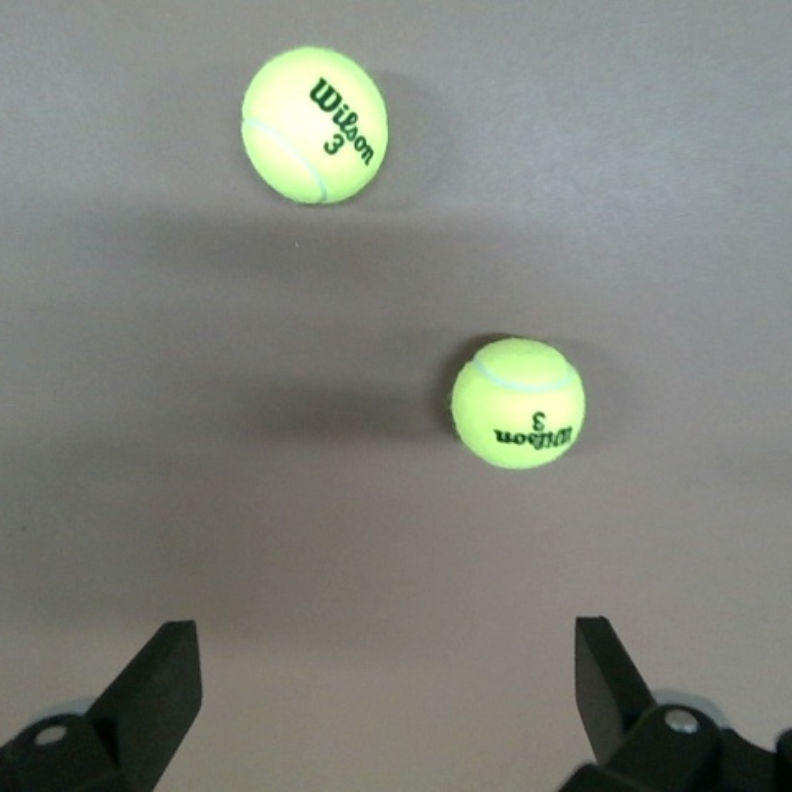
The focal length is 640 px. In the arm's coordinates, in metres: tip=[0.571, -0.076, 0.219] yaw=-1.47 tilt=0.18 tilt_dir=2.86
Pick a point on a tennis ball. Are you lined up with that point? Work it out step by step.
Tennis ball: at (314, 108)
Spot straight below the gripper: (430, 397)
Offset right in the image: about -0.044 m
Offset up in the image: about 0.148 m
Image right, in the arm's axes = (cos(yaw), sin(yaw)) = (cos(-1.47), sin(-1.47)) = (0.101, -0.995)
Image up, in the arm's axes = (-sin(yaw), cos(yaw)) = (0.995, 0.101)
Move = offset right * image right + offset up * image up = -0.044 * (0.101, -0.995) + 0.148 * (0.995, 0.101) = (0.143, 0.059) m
New position = tip + move = (0.571, -0.076) + (0.143, 0.059) = (0.714, -0.017) m
Length of the move = sqrt(0.143^2 + 0.059^2) = 0.155 m
Lined up (within 0.02 m)? 0.155 >= 0.02, so no
